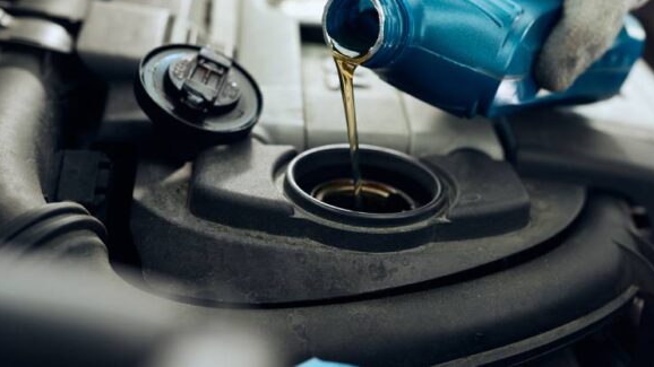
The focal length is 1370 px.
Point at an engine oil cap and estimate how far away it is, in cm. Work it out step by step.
Location: (197, 93)
Opposite edges: (138, 70), (258, 116)
Apparent size = √((258 - 138)² + (116 - 70)²) = 129 px
Actual size ≈ 7.0 cm
Distance from the camera = focal length · actual size / apparent size = 1370 · 7.0 / 129 = 74.3 cm
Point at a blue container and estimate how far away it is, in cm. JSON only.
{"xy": [462, 31], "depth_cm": 73.6}
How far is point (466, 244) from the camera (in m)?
0.721
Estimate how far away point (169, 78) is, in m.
0.740
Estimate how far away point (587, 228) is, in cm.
76.7
